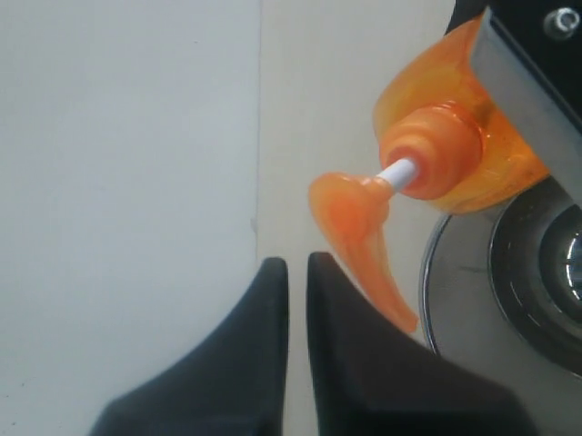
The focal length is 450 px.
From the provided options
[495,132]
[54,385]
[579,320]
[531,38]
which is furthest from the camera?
[54,385]

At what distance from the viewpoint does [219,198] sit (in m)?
0.412

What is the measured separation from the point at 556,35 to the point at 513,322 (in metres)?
0.201

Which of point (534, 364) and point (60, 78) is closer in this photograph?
point (534, 364)

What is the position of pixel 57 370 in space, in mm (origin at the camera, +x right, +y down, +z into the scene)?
(-191, 142, 372)

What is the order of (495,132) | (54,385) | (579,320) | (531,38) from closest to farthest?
1. (531,38)
2. (495,132)
3. (579,320)
4. (54,385)

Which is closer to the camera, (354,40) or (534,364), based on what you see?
(534,364)

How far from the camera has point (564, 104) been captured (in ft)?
0.335

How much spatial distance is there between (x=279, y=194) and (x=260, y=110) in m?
0.081

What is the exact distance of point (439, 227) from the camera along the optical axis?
0.895 feet

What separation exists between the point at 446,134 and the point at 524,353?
0.182 meters

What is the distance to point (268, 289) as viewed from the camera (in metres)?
0.100

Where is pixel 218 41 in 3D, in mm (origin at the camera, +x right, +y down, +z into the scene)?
(-67, -148, 425)

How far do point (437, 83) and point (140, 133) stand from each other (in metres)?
0.326

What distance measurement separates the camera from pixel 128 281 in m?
0.402

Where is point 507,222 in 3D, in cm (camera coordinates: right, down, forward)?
(12.8, 1.5, 26.5)

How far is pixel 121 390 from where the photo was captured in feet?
1.301

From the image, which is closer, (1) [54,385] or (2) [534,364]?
(2) [534,364]

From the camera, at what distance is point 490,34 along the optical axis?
4.30 inches

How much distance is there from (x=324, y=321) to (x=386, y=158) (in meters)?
0.080

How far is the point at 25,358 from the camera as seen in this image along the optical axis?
0.362 meters

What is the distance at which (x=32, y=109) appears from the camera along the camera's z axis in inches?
15.58
